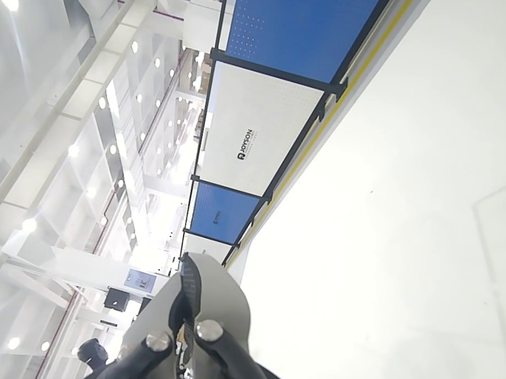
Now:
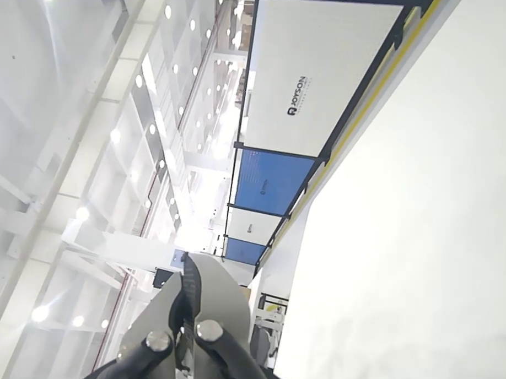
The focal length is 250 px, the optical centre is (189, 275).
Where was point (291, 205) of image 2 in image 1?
[239, 235]
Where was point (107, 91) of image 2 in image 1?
[68, 107]
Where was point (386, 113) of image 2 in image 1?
[301, 186]
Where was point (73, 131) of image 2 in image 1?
[27, 140]
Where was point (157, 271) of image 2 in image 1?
[110, 290]
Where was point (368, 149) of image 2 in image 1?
[290, 210]
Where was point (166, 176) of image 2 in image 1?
[124, 195]
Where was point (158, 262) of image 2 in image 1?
[111, 281]
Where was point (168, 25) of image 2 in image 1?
[134, 59]
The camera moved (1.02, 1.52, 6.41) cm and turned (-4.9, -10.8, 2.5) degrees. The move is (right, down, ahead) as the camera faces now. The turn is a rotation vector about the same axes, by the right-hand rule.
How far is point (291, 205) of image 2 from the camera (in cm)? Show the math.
Match in image 1: (239, 235)
Lens distortion: small
Corrected for the turn = (239, 235) rotated by (4.9, 10.8, -2.5) degrees = (290, 206)
Parallax in x = 290 − 291 = -1 px, too small to triangulate
Depth ≈ 366.8 cm
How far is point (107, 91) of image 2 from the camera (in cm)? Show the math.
Match in image 1: (68, 107)
Lens distortion: small
Corrected for the turn = (68, 107) rotated by (4.9, 10.8, -2.5) degrees = (109, 93)
Parallax in x = 109 − 107 = 2 px, too small to triangulate
Depth ≈ 670.8 cm
